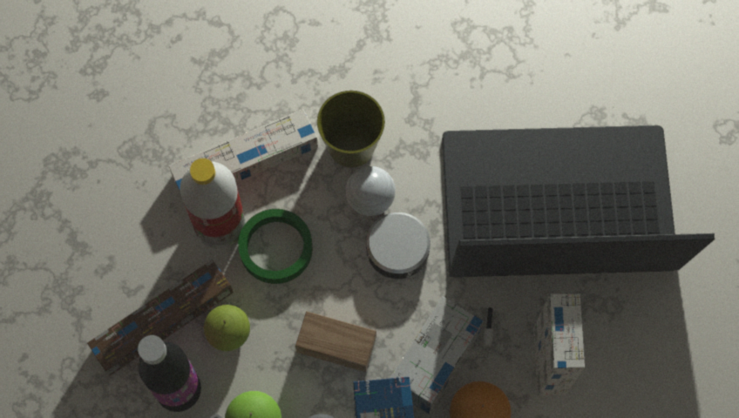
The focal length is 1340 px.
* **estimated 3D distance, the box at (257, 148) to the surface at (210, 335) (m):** 0.3
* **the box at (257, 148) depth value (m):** 1.8
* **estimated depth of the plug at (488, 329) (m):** 1.8
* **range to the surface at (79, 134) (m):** 1.9
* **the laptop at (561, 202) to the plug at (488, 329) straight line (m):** 0.2
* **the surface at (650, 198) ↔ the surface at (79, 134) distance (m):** 0.8
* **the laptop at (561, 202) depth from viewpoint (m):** 1.8
